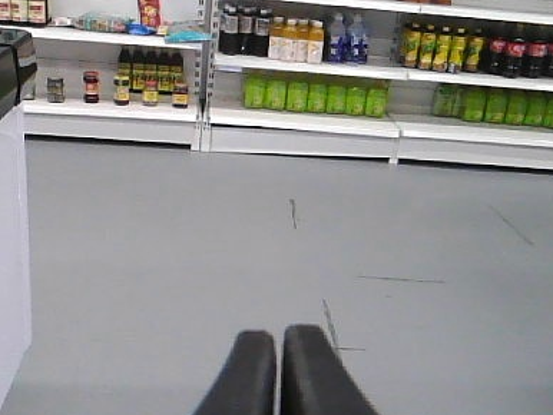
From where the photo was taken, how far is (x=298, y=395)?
10.3 cm

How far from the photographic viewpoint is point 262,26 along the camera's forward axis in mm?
3169

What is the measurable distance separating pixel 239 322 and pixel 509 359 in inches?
27.74

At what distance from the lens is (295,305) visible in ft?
6.510

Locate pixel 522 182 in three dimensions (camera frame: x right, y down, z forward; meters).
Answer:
(1.117, -0.114, 3.228)

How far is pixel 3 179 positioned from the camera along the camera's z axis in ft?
3.126

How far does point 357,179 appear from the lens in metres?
3.021

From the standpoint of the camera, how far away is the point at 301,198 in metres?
2.754

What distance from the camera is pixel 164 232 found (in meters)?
2.342

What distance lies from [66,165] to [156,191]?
1.425 feet

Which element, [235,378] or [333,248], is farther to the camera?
[333,248]

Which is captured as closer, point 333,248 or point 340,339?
point 340,339

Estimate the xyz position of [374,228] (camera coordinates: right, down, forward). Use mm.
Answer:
(353, 76, 2553)

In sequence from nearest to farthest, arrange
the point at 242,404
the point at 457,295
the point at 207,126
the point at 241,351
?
1. the point at 242,404
2. the point at 241,351
3. the point at 457,295
4. the point at 207,126

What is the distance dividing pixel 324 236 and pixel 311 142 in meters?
0.874

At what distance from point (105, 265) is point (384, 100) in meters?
1.779

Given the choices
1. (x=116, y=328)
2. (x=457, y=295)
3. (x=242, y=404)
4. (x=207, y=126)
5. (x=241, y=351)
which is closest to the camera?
(x=242, y=404)

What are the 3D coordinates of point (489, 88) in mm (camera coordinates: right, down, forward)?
(1030, -580, 3431)

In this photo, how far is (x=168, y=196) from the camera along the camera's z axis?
2.630 meters

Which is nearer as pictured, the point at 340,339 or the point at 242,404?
the point at 242,404

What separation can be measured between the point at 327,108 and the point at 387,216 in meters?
0.882

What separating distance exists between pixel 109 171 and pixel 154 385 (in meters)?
1.388

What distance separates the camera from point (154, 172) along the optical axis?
2.844m
